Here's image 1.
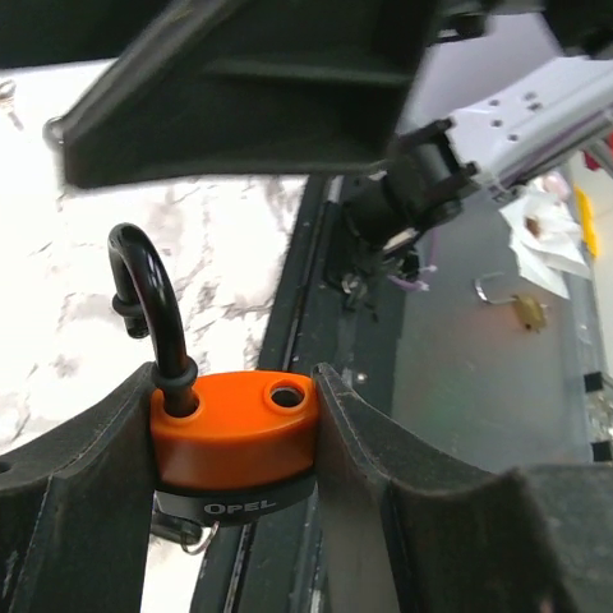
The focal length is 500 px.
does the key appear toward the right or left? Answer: Left.
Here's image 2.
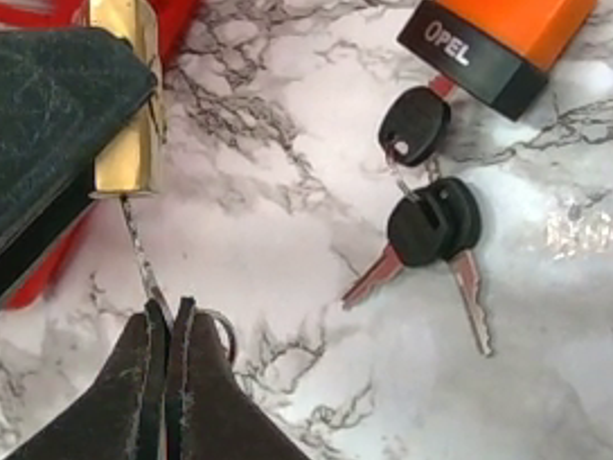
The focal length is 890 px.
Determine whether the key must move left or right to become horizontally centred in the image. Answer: Left.
